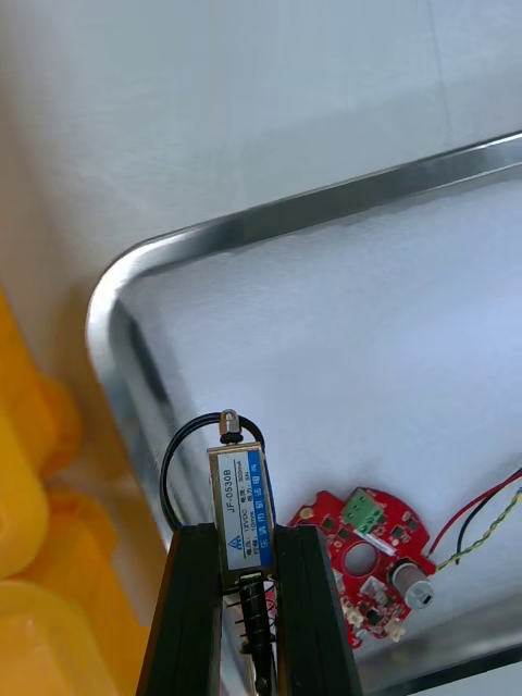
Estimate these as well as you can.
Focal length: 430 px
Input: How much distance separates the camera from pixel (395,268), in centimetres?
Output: It's 19.5 centimetres away.
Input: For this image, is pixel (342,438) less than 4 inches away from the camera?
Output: No.
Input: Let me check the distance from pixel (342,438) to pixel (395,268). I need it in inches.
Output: About 3.4 inches apart.
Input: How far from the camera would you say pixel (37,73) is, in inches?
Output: Looks like 6.6 inches.
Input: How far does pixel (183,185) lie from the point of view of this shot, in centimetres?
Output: It's roughly 18.1 centimetres from the lens.
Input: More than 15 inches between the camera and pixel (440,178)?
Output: No.
